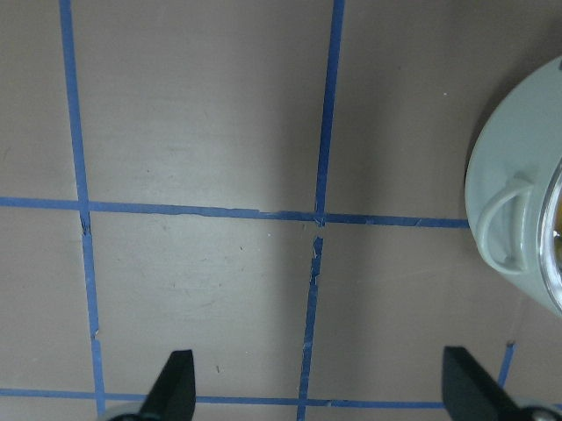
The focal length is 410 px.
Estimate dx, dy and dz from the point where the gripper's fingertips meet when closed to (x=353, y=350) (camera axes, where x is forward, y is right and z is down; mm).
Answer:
(313, 69, 103)

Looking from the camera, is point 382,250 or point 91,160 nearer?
point 91,160

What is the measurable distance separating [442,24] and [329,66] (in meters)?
0.11

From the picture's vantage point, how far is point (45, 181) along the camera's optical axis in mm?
402

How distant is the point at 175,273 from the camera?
436 mm

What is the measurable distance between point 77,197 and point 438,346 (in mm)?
429

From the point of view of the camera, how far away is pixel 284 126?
1.288 ft

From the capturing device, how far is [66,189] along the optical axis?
40.5 cm

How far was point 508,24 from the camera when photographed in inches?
14.57

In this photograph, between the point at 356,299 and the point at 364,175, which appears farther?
the point at 356,299

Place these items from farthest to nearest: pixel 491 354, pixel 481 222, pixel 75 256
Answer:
pixel 491 354, pixel 75 256, pixel 481 222

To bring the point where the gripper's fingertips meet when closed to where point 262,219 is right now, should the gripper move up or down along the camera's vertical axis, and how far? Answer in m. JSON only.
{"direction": "up", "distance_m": 0.050}

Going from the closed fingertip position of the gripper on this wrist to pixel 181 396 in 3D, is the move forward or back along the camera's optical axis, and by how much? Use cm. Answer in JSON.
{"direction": "back", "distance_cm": 3.2}

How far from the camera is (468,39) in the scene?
0.37m

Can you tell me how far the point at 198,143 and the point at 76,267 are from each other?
0.619ft

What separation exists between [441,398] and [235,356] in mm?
257

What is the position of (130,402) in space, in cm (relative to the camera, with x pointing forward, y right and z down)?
(48.6, -18.3, 22.8)

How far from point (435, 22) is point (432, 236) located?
0.685 ft

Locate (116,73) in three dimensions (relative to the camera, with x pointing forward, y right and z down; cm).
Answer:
(37.3, -15.3, -12.7)

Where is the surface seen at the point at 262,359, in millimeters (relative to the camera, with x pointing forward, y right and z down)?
(473, -24, 171)

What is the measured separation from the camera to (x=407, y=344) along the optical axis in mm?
473

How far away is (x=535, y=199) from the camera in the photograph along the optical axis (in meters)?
0.29

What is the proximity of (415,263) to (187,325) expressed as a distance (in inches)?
10.29

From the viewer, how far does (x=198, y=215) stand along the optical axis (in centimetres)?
41.7

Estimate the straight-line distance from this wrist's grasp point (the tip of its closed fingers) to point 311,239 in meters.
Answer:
0.27

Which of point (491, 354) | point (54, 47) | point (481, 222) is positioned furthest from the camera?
point (491, 354)
